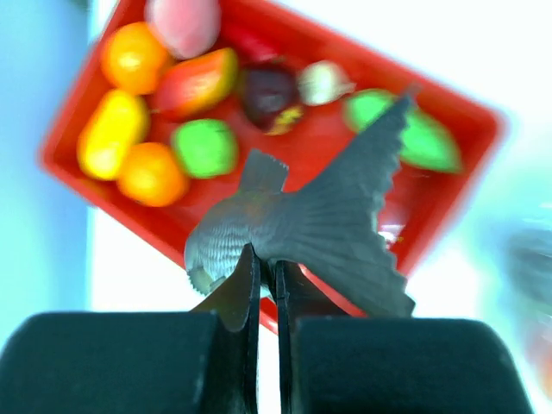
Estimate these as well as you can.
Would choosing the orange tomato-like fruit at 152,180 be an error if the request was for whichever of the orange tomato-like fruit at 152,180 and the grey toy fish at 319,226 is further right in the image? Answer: yes
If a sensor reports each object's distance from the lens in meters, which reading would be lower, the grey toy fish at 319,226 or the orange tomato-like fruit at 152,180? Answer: the grey toy fish
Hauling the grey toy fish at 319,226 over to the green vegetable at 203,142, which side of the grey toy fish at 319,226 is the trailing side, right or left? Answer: right
